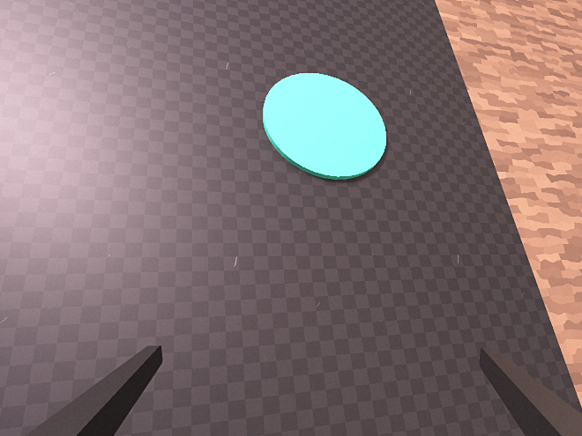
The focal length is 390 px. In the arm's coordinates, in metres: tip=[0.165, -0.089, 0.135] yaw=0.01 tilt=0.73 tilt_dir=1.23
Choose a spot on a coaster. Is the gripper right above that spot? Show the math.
Coaster: at (324, 126)
Spot straight below the gripper: (270, 380)
Offset right in the picture ~ 0.029 m
Offset up in the picture ~ 0.179 m
Picture right, in the arm's axes = (cos(yaw), sin(yaw)) = (cos(0.01), sin(0.01)) = (1.000, 0.010)
Picture up, in the arm's axes = (-sin(yaw), cos(yaw)) = (-0.010, 1.000)
Move = offset right * picture right + offset up * picture up = 0.029 * (1.000, 0.010) + 0.179 * (-0.010, 1.000) = (0.027, 0.179) m
New position = tip + move = (0.165, -0.089) + (0.027, 0.179) = (0.192, 0.090) m
Distance to move = sqrt(0.027**2 + 0.179**2) = 0.181 m
Lined up (within 0.02 m)? 0.181 >= 0.02, so no
